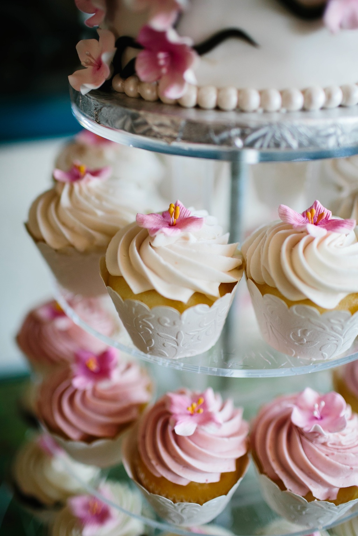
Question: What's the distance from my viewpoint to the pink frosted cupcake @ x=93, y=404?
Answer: 48.5 cm

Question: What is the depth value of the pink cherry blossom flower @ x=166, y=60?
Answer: 32.5 cm

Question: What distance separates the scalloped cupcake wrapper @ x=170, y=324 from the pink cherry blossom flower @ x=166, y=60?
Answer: 13.1 cm

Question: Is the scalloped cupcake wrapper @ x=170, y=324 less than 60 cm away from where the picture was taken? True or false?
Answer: True

